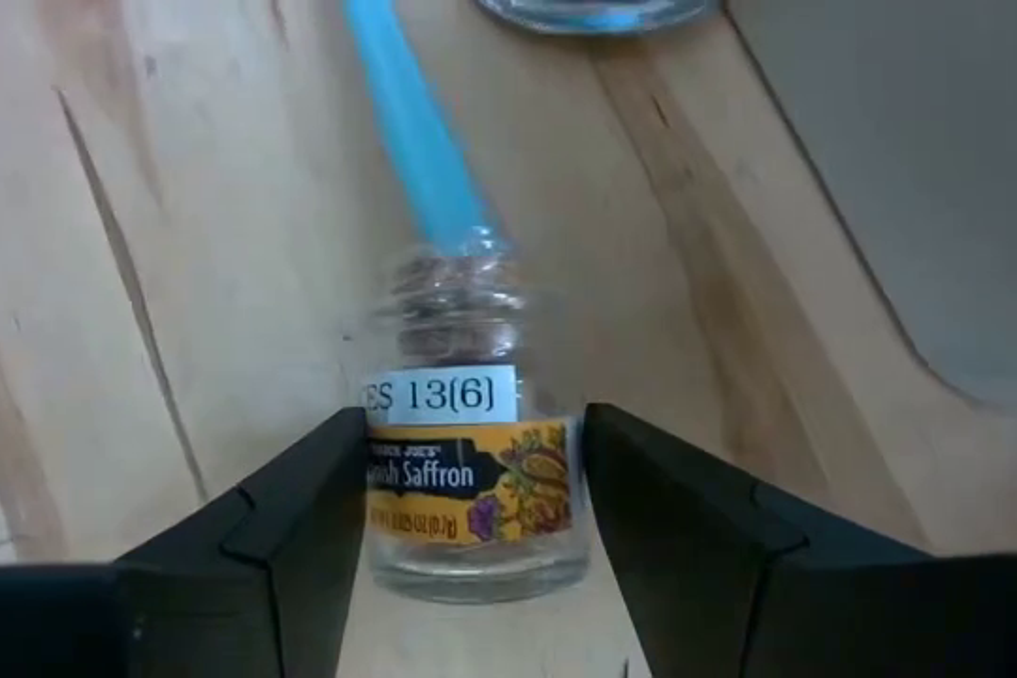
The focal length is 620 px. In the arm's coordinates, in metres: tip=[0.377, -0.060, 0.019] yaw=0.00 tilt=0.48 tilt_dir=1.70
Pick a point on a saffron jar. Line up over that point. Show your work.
Saffron jar: at (471, 479)
Where the gripper would land: (490, 439)
Gap right in the picture: about -0.004 m
Gap up in the picture: about -0.005 m
Picture right, in the arm's axes = (cos(yaw), sin(yaw)) = (cos(0.00), sin(0.00)) = (1.000, 0.000)
Picture up, in the arm's axes = (-sin(yaw), cos(yaw)) = (0.000, 1.000)
Move = gap right * picture right + gap up * picture up = -0.004 * (1.000, 0.000) + (-0.005) * (0.000, 1.000) = (-0.004, -0.005) m
Target = tip + move = (0.377, -0.060) + (-0.004, -0.005) = (0.373, -0.065) m
Length of the move = sqrt((-0.004)^2 + (-0.005)^2) = 0.006 m
Lined up before the move (within 0.02 m)? 0.006 < 0.02, so yes
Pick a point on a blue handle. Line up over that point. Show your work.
Blue handle: at (417, 140)
Where the gripper would land: (490, 439)
Gap right in the picture: about -0.015 m
Gap up in the picture: about 0.064 m
Picture right, in the arm's axes = (cos(yaw), sin(yaw)) = (cos(0.00), sin(0.00)) = (1.000, 0.000)
Picture up, in the arm's axes = (-sin(yaw), cos(yaw)) = (0.000, 1.000)
Move = gap right * picture right + gap up * picture up = -0.015 * (1.000, 0.000) + 0.064 * (0.000, 1.000) = (-0.015, 0.064) m
Target = tip + move = (0.377, -0.060) + (-0.015, 0.064) = (0.362, 0.004) m
Length of the move = sqrt((-0.015)^2 + 0.064^2) = 0.066 m
Lined up before the move (within 0.02 m)? 0.066 >= 0.02, so no
